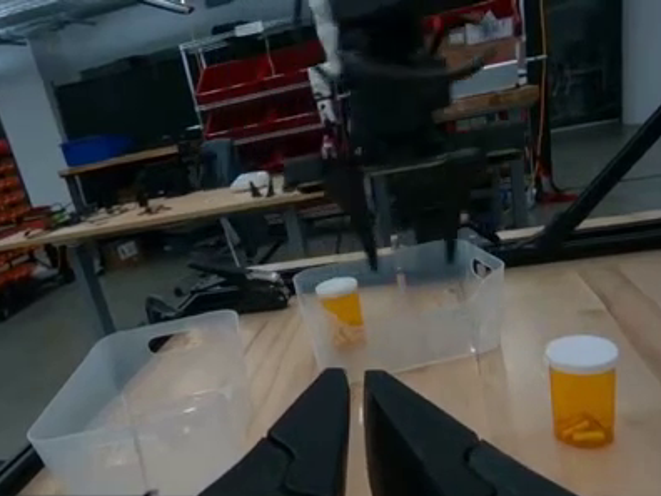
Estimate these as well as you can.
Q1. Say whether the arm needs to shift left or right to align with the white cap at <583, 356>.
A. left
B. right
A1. B

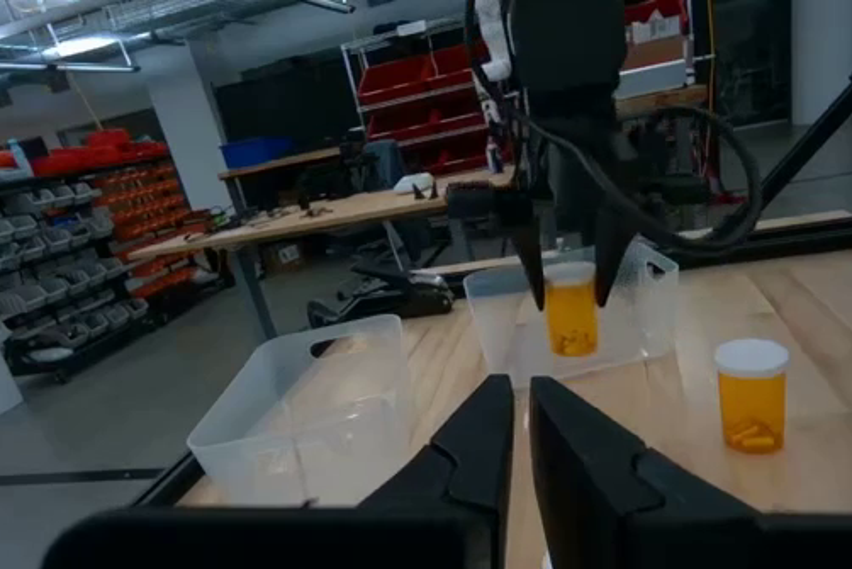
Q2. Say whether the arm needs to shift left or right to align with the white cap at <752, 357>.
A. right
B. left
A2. A

